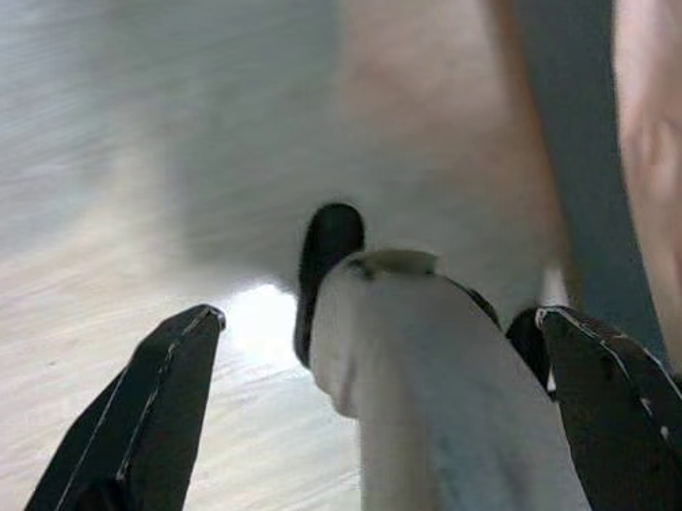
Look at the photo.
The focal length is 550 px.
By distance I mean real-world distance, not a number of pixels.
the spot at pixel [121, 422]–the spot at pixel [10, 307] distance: 24.4 inches
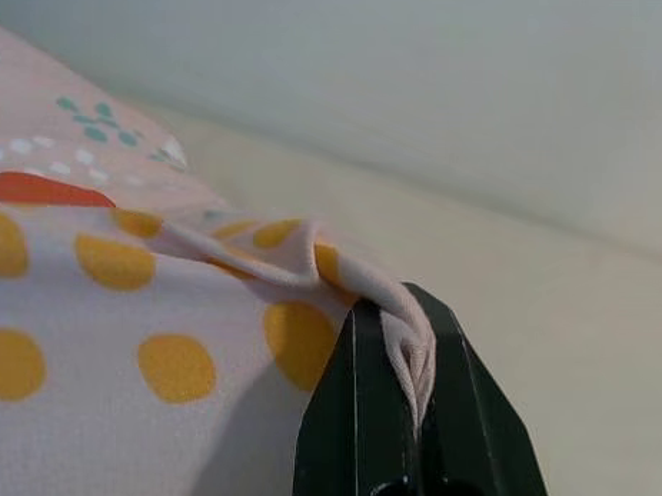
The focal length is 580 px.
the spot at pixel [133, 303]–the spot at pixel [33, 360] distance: 0.7 inches
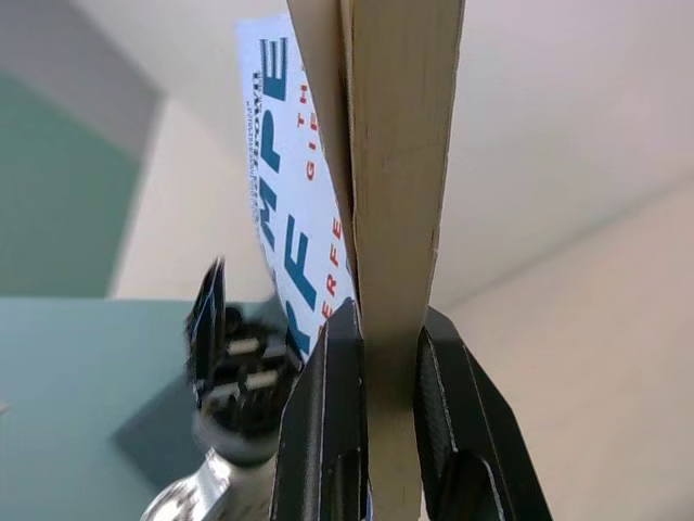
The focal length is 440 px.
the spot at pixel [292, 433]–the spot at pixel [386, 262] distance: 1.2 inches
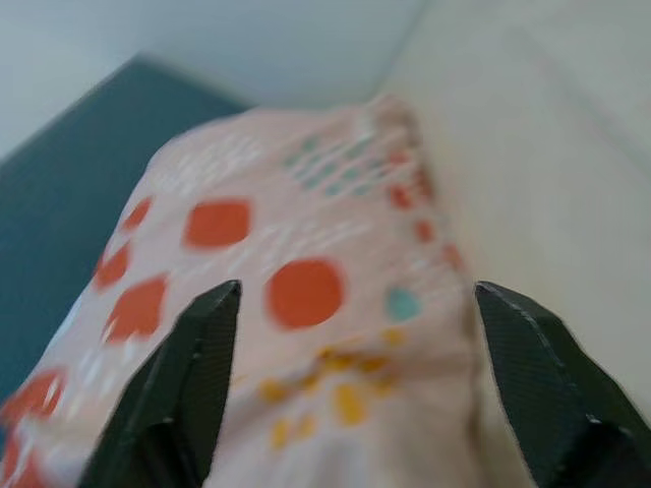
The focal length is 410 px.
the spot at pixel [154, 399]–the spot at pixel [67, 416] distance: 10.2 inches
